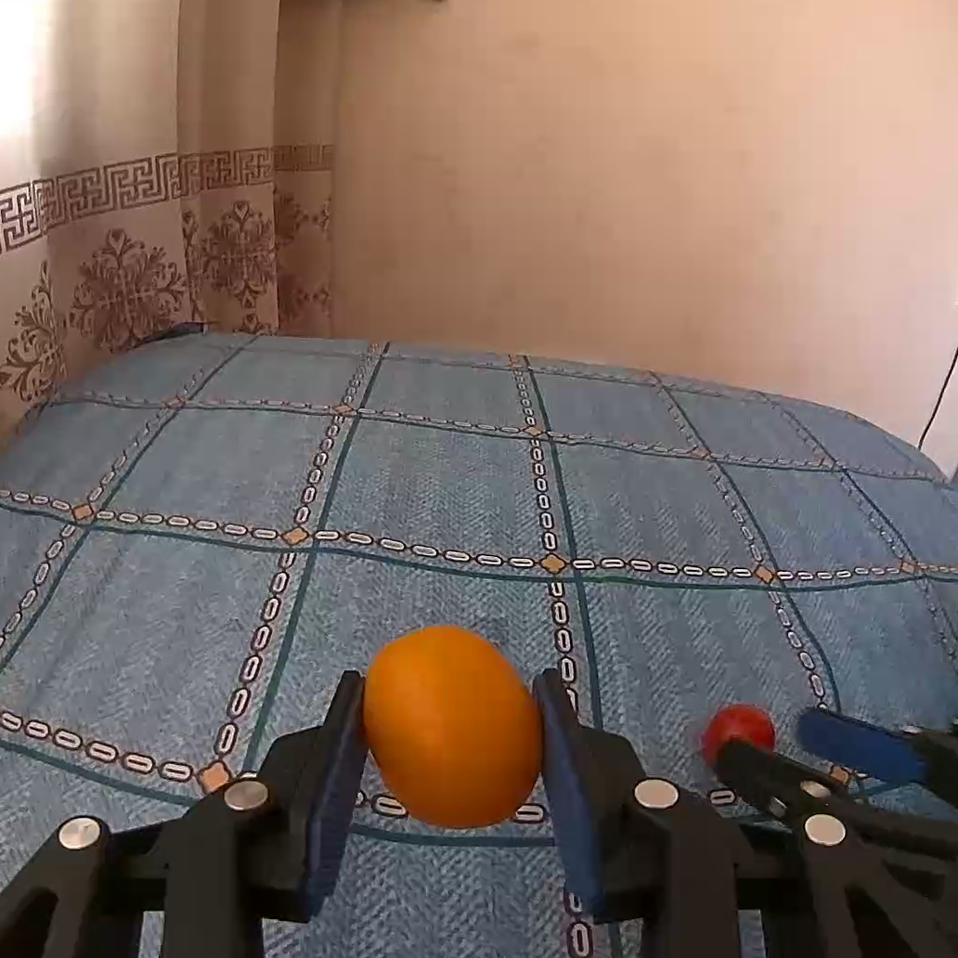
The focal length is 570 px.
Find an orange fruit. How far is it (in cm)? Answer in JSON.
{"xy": [454, 733], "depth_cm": 10.1}
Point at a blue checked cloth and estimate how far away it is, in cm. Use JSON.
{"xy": [212, 528], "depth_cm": 27.0}
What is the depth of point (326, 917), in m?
0.142
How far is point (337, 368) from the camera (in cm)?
43.3
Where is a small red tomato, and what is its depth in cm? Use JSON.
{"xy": [737, 721], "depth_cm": 19.0}
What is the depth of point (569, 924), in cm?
14.9
